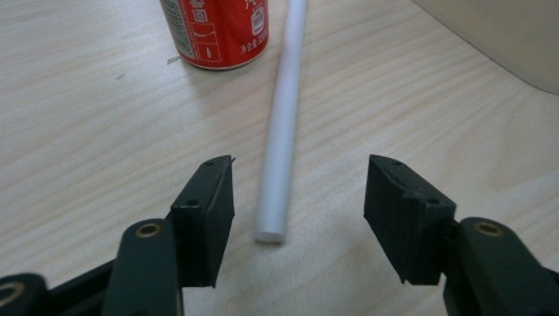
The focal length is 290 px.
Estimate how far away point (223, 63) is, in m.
0.157
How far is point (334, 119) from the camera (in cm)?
14.7
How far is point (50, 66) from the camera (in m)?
0.168
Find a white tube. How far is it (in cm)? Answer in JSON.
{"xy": [274, 186], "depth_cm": 12.0}
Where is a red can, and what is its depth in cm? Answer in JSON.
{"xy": [218, 28], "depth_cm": 13.9}
